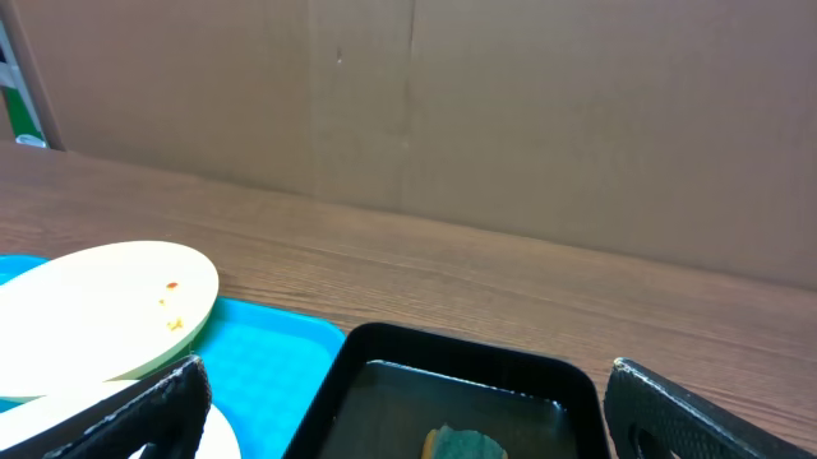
In photo terms, if a rope tied to the plate at x=106, y=310 is pulled rightwards, does the plate at x=106, y=310 move toward the centre or away from the centre?
a. away from the centre
b. toward the centre
b
Someone directly behind the camera, looking where it looks, wants to face the tray at x=268, y=348. Should they turn left or right?
a. left
b. right
a
